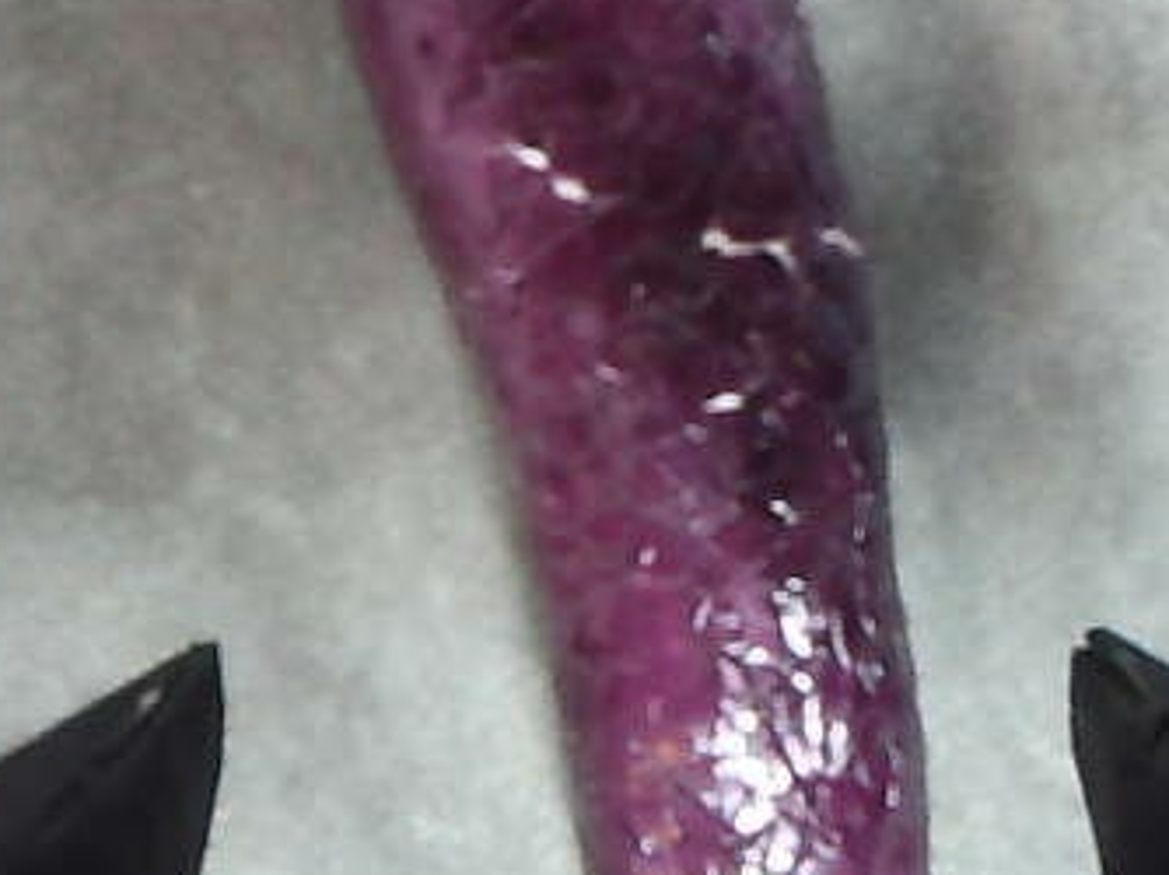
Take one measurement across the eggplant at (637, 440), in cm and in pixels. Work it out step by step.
True span ≈ 3.0 cm
Edges: (511, 475), (869, 377)
Span in pixels = √((869 - 511)² + (475 - 377)²) = 371 px
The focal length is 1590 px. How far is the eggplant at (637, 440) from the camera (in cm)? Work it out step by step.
Depth = focal length · true span / span in pixels = 1590 · 3.0 / 371 = 12.9 cm
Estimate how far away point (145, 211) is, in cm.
15.3
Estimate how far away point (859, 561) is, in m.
0.129
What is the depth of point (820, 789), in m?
0.129
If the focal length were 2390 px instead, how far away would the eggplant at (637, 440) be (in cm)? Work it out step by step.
Depth = focal length · true span / span in pixels = 2390 · 3.0 / 371 = 19.3 cm
